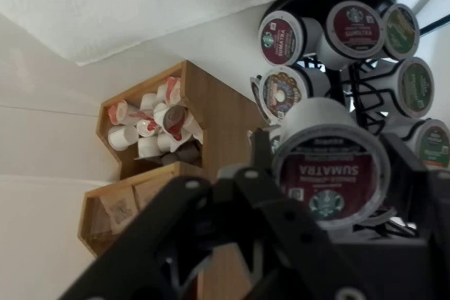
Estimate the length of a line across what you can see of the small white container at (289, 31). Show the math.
Real size: about 5.5 cm
Edges: (258, 32), (314, 47)
Size in the image = sqrt((314 - 258)^2 + (47 - 32)^2) = 58 px
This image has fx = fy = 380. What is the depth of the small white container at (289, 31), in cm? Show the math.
Depth = focal length * real size / size in the image = 380 * 5.5 / 58 = 36.0 cm
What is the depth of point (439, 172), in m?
0.127
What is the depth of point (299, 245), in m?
0.085
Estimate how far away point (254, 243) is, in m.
0.107
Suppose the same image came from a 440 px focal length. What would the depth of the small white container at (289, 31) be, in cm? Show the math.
Depth = focal length * real size / size in the image = 440 * 5.5 / 58 = 41.7 cm
